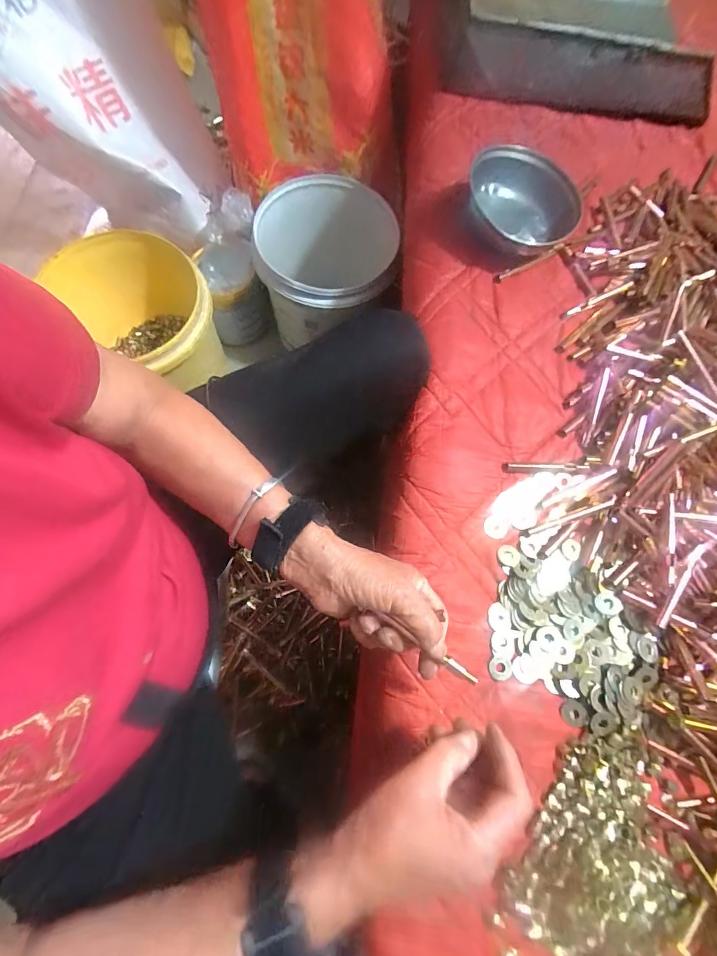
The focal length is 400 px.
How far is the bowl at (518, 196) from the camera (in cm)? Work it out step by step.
Edge pixels: (520, 146), (520, 259)
Real span ≈ 13.9 cm
Span in pixels = 259 − 146 = 113 px
Distance from the camera = focal length × real span / span in pixels = 400 × 13.9 / 113 = 49.2 cm
